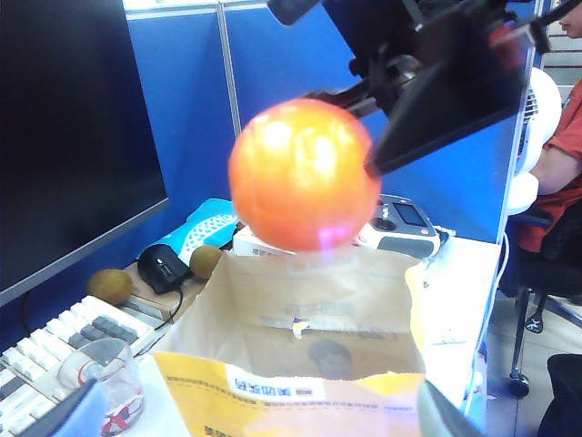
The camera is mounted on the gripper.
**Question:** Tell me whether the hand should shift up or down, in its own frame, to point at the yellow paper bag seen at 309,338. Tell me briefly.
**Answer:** Shift down.

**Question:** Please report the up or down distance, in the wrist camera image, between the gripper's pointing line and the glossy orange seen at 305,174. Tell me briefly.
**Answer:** Moving 0.006 m up aligns it.

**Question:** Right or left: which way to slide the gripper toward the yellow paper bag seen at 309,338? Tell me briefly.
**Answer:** Right for the yellow paper bag seen at 309,338.

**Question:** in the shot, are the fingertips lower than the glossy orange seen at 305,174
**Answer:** Yes.

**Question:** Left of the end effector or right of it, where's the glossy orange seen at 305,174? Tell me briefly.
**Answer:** For the glossy orange seen at 305,174, it's right.

